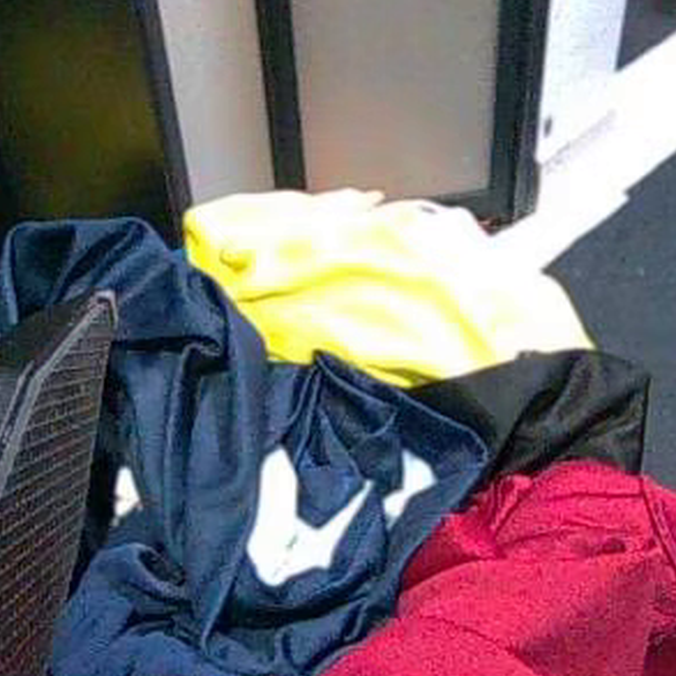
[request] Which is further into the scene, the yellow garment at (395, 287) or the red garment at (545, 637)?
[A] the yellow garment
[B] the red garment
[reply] [A]
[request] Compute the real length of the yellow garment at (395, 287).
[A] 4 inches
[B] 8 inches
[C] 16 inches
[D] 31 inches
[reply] [B]
